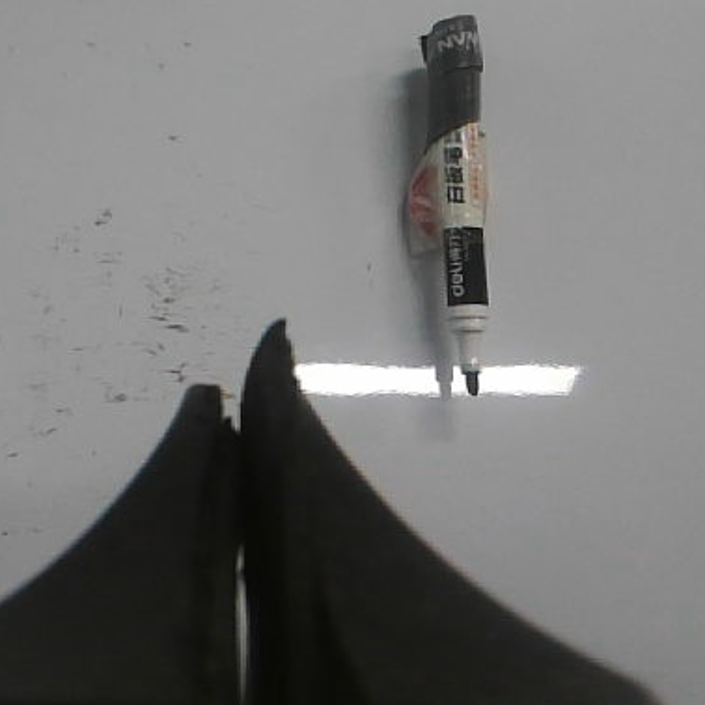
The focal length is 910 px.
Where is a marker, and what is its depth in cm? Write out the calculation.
Location: (456, 155)
Endpoints: (446, 19), (450, 329)
Size in pixels = √((450 − 446)² + (329 − 19)²) = 310 px
Actual size ≈ 11.4 cm
Distance from the camera = focal length × actual size / size in pixels = 910 × 11.4 / 310 = 33.5 cm
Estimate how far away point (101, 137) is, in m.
0.352
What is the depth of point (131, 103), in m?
0.355
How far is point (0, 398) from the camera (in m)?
0.330
